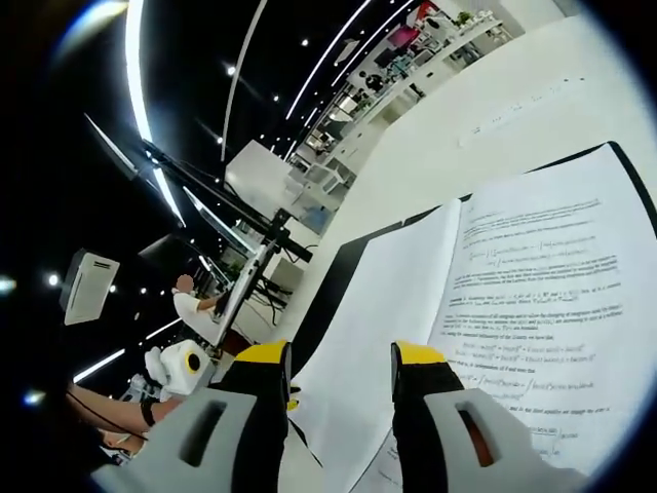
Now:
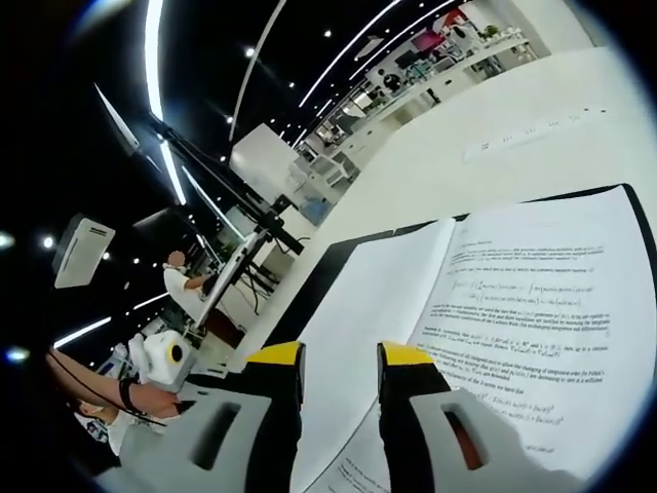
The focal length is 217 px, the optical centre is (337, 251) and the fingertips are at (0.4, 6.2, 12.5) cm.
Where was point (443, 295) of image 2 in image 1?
[463, 267]
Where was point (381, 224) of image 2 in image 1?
[387, 218]
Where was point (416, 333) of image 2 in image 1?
[443, 307]
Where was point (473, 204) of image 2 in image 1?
[474, 184]
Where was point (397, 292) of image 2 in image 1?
[417, 275]
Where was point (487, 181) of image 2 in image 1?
[483, 161]
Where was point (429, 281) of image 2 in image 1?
[447, 259]
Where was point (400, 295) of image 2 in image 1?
[421, 277]
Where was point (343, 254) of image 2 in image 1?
[354, 253]
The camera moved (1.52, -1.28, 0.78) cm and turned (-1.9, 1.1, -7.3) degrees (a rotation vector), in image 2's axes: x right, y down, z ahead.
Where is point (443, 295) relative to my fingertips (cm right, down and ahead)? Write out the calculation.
Match in image 1: (463, 267)
Lens distortion: noticeable, but triangulation still works here
Without the rotation = (463, 267) rotated by (1.9, -1.1, 7.3) degrees = (455, 275)
Shift in y = 275 - 295 = -20 px
Pixels from centre = 275 - 251 = 24 px
Depth = (focal length · move down - pixels from centre · move ahead) / shift = (217 · (-1.28) - 24 · 0.78) / (-20) = (-277.76 - 18.72) / (-20) = -296.48 / (-20) = 14.8 cm
Right of the camera ≈ 8.1 cm
Down from the camera ≈ 3.3 cm
Offset = (right, down, depth) - fingertips = (8.1, 3.3, 14.8) - (0.4, 6.2, 12.5) = (7.7, -2.9, 2.3) cm
Is that point where the fingertips would close? no
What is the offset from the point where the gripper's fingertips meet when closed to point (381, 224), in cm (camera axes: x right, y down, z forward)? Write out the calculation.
Match in image 1: (387, 218)
Lens distortion: small
Without the rotation = (387, 218) rotated by (1.9, -1.1, 7.3) degrees = (387, 217)
Shift in y = 217 - 224 = -7 px, too small to triangulate
Depth by eye ≈ 34.3 cm
Right of the camera = (x - centre x) · depth / focal length = (381 - 337) · 34.3 / 217 = 7.0 cm
Down from the camera = (y - centre y) · depth / focal length = (224 - 251) · 34.3 / 217 = -4.3 cm
Offset = (right, down, depth) - fingertips = (7.0, -4.3, 34.3) - (0.4, 6.2, 12.5) = (6.6, -10.5, 21.8) cm
Is that point where the fingertips would close? no
